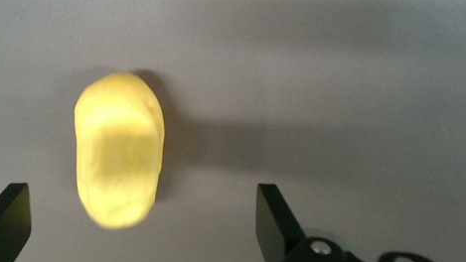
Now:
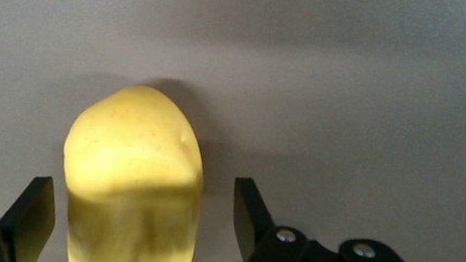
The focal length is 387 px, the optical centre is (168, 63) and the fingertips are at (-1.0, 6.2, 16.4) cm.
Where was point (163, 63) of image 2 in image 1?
[144, 59]
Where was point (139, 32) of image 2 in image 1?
[127, 39]
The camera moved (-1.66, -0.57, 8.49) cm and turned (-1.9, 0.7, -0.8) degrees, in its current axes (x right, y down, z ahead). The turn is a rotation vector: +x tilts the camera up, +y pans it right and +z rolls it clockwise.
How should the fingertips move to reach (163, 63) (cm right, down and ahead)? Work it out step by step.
In image 1: (144, 59)
Lens distortion: small
With the camera's turn undone = (144, 59) rotated by (1.9, -0.7, 0.8) degrees = (139, 46)
Shift in x = 139 - 163 = -24 px
Pixels from centre = 139 - 168 = -29 px
Depth = (focal length * move right - pixels from centre * move ahead) / shift = (387 * (-1.66) - (-29) * 8.49) / (-24) = (-642.42 - (-246.21)) / (-24) = -396.21 / (-24) = 16.5 cm
Right of the camera = (x - centre x) * depth / focal length = (163 - 168) * 16.5 / 387 = -0.2 cm
Down from the camera = (y - centre y) * depth / focal length = (63 - 63) * 16.5 / 387 = 0.0 cm
Offset = (right, down, depth) - fingertips = (-0.2, 0.0, 16.5) - (-1.0, 6.2, 16.4) = (0.8, -6.2, 0.1) cm
Would closing now pinch that exact spot? no
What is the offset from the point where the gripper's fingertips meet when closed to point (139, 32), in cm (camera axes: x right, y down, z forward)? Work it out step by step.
In image 1: (127, 39)
Lens distortion: small
With the camera's turn undone = (127, 39) rotated by (1.9, -0.7, 0.8) degrees = (123, 25)
Shift in x = 123 - 139 = -16 px
Pixels from centre = 123 - 168 = -45 px
Depth = (focal length * move right - pixels from centre * move ahead) / shift = (387 * (-1.66) - (-45) * 8.49) / (-16) = (-642.42 - (-382.05)) / (-16) = -260.37 / (-16) = 16.3 cm
Right of the camera = (x - centre x) * depth / focal length = (139 - 168) * 16.3 / 387 = -1.2 cm
Down from the camera = (y - centre y) * depth / focal length = (32 - 63) * 16.3 / 387 = -1.3 cm
Offset = (right, down, depth) - fingertips = (-1.2, -1.3, 16.3) - (-1.0, 6.2, 16.4) = (-0.2, -7.5, -0.1) cm
Would closing now pinch that exact spot? no
